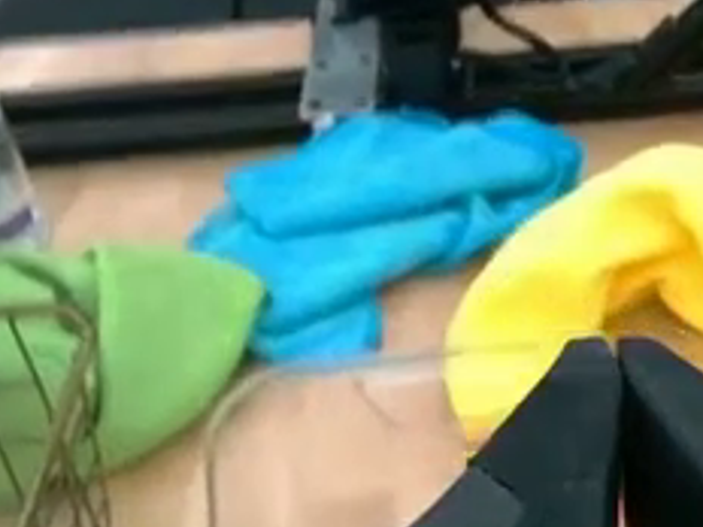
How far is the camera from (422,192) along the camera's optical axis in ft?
1.843

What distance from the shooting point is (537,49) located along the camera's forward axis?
656 millimetres

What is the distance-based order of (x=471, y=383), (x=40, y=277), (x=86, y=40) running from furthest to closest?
(x=86, y=40), (x=40, y=277), (x=471, y=383)

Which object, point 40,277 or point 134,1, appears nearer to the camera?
point 40,277

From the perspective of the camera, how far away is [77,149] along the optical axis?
68.3 cm

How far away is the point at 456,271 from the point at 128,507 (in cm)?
20.9

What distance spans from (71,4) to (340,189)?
2.527 metres

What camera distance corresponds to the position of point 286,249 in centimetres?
55.7

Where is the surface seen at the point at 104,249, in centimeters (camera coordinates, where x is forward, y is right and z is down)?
(53.7, -12.4, -0.8)

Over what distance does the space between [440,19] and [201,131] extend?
0.175m

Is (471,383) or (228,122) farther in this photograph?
(228,122)

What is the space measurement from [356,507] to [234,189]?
21.3 cm

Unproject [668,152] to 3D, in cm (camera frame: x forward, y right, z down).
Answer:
(47.2, 15.8, -5.5)

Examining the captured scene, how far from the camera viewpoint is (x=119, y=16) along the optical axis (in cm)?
276.7

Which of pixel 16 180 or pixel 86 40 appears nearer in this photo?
pixel 16 180

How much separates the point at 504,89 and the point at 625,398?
572 mm

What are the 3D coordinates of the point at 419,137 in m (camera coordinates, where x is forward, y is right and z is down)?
(0.595, 0.043, -0.076)

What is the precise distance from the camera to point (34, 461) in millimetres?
460

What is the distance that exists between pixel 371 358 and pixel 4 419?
6.65 inches

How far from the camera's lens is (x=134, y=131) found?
68.1 centimetres

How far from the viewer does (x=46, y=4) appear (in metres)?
2.902

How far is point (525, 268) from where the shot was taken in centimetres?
45.3

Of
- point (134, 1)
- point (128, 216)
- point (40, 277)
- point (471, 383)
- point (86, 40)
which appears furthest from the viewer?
point (134, 1)
